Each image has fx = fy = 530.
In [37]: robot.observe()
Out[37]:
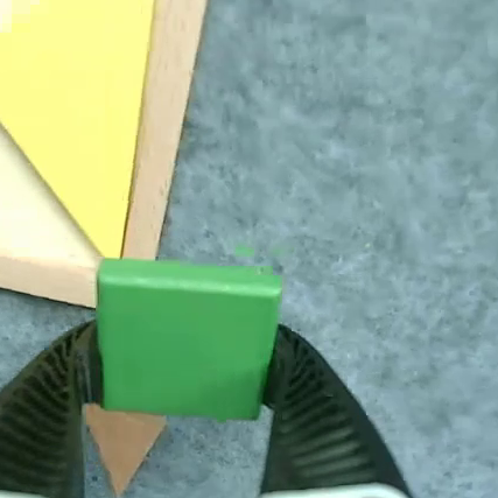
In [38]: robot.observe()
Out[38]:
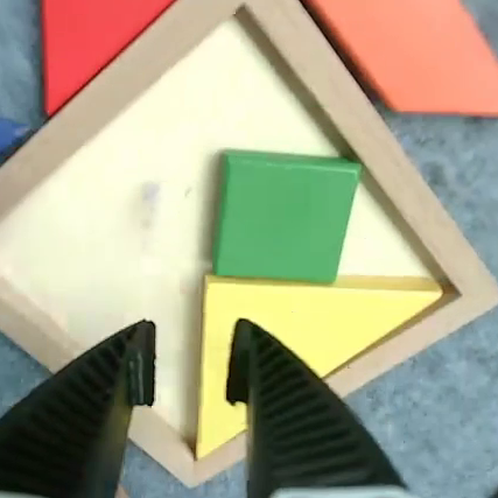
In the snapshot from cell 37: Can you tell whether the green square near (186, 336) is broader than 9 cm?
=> No
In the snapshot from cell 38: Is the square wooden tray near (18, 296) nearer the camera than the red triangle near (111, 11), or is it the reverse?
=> red triangle
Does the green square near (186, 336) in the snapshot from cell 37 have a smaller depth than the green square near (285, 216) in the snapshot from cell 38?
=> Yes
